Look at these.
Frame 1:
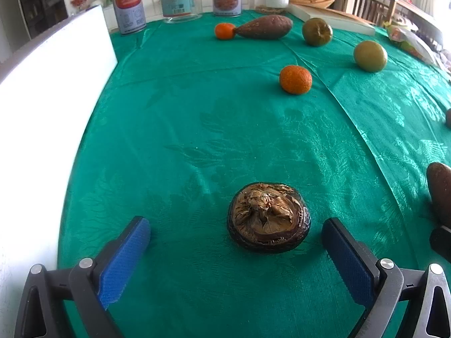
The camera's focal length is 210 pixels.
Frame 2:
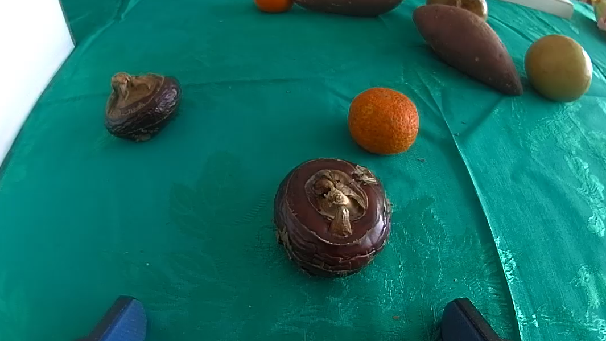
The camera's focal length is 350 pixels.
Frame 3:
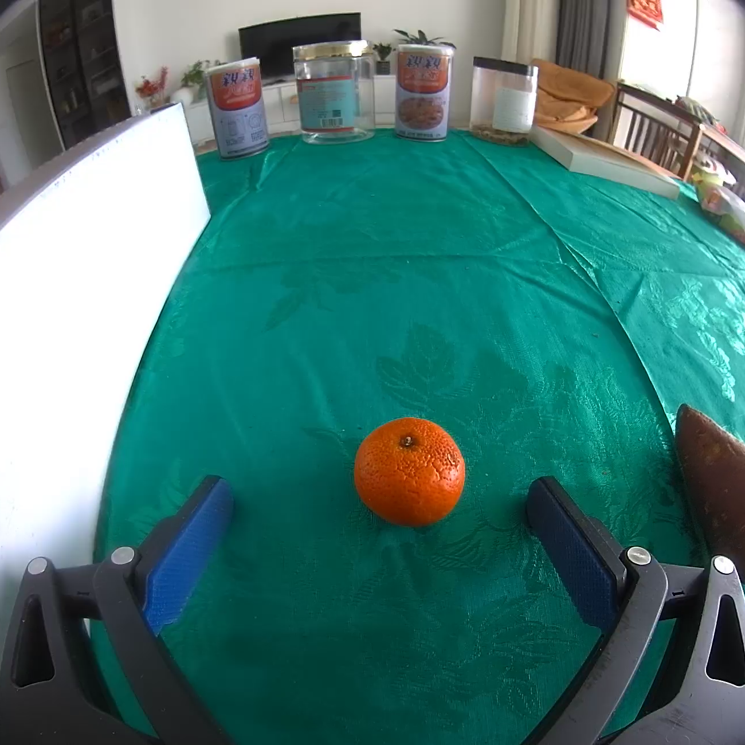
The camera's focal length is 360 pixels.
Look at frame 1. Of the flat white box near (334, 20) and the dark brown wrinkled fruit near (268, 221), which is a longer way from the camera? The flat white box is the farther one.
